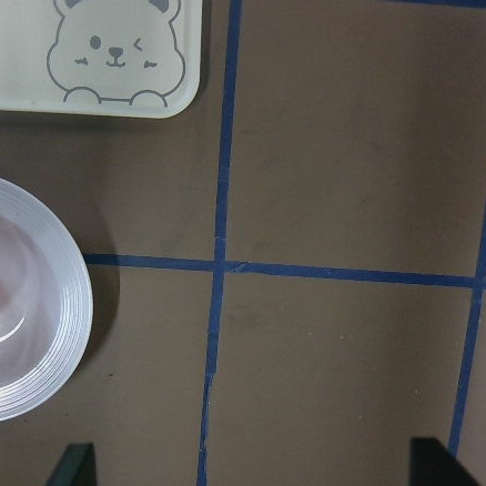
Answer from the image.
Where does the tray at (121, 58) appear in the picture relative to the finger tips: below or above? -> above
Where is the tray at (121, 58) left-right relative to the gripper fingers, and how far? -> 8.9 cm to the left
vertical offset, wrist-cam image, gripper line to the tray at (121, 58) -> 20.8 cm up
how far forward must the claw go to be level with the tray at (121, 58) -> 29.3 cm
